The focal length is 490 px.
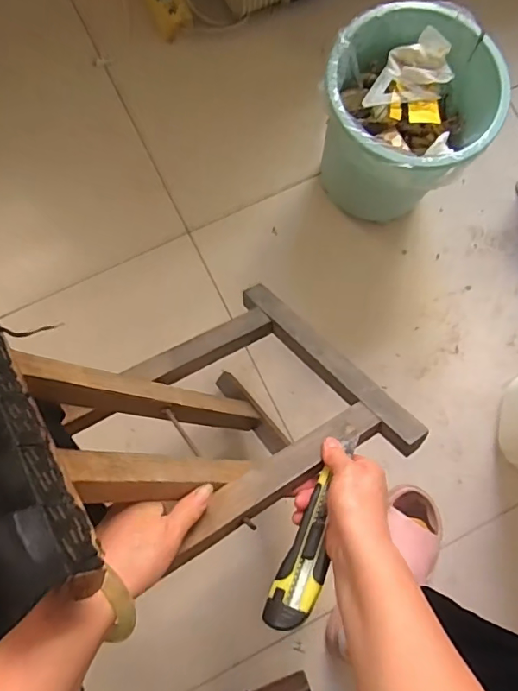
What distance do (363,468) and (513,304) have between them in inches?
20.15

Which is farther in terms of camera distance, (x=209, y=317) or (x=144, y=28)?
(x=144, y=28)

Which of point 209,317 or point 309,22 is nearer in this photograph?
point 209,317

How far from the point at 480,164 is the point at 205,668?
2.919 feet

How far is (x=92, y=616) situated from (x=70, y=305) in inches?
21.47

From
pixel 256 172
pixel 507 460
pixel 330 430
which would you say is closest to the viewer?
pixel 330 430

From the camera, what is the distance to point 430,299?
786 mm

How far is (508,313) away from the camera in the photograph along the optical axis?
2.592 feet

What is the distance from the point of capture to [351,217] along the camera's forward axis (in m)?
0.799

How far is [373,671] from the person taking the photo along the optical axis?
32.9 cm

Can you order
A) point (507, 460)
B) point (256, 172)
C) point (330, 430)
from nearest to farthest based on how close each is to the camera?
point (330, 430) → point (507, 460) → point (256, 172)

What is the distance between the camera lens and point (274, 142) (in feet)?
2.704

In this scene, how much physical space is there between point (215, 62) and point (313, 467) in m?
0.723

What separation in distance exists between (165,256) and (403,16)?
0.460 metres

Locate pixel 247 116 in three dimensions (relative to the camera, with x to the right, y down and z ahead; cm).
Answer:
(-2.0, -38.7, 83.5)

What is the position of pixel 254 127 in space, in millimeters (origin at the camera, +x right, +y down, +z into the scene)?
(-8, -367, 832)

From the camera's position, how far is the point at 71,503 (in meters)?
0.312

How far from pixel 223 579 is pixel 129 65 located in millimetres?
849

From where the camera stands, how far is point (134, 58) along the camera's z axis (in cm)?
84.0

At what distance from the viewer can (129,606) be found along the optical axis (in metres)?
0.339

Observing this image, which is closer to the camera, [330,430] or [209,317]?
[330,430]

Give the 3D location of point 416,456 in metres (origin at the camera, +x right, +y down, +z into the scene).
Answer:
(0.238, 0.167, 0.744)

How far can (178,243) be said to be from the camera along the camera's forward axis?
79.4cm
